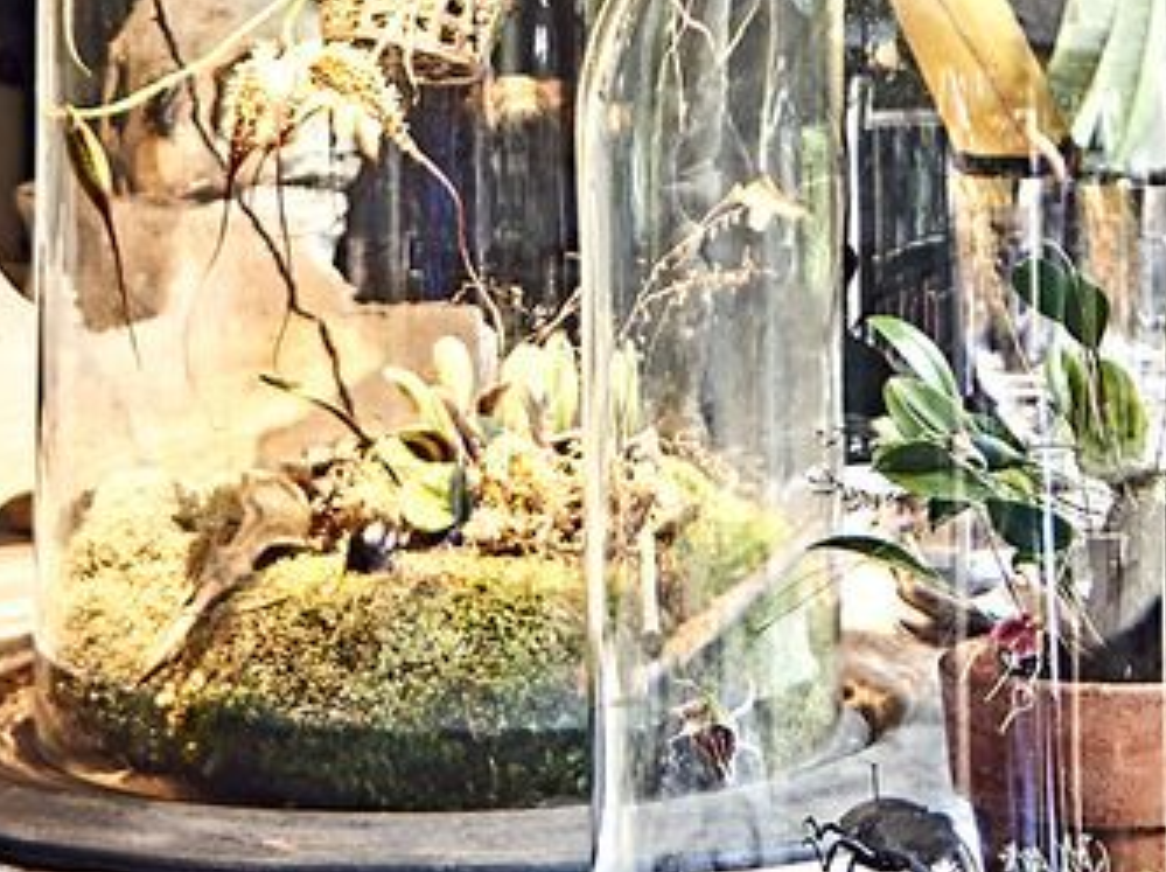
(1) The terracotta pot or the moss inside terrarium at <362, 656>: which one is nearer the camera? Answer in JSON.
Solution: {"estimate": "terracotta pot"}
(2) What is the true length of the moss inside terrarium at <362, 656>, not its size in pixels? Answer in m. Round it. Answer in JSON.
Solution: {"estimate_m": 0.2}
